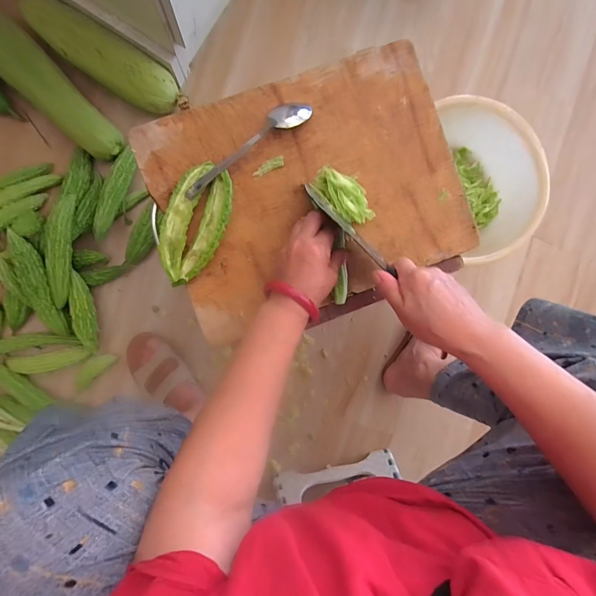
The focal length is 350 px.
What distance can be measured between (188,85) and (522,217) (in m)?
0.68

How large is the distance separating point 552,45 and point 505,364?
78.5 cm

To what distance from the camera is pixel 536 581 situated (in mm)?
208

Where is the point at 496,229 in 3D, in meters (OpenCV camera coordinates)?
(0.392, -0.136, 0.696)

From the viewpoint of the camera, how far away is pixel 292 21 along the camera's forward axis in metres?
0.68

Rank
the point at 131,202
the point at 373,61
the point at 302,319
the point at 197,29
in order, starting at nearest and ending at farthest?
the point at 302,319 → the point at 373,61 → the point at 197,29 → the point at 131,202

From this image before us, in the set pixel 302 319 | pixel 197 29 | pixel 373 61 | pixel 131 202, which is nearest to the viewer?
pixel 302 319

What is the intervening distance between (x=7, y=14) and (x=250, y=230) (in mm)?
583

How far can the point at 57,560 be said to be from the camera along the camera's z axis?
0.24 metres

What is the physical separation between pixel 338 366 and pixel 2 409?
623 mm

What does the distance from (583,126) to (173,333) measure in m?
0.95

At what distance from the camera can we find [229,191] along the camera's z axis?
17.01 inches

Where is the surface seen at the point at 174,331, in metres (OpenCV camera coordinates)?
(-0.241, 0.065, 0.686)

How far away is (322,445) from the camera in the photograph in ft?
2.30

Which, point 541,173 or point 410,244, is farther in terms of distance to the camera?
point 541,173

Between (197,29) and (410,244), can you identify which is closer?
(410,244)

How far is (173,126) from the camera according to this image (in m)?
0.45

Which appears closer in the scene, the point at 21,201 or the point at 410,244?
the point at 410,244

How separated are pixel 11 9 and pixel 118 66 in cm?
20.1

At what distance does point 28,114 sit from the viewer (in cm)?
64.2

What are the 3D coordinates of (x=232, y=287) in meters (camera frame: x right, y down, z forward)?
(-0.086, -0.014, 0.460)

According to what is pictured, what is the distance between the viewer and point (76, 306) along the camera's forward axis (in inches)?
24.37

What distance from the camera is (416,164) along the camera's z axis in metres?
0.47
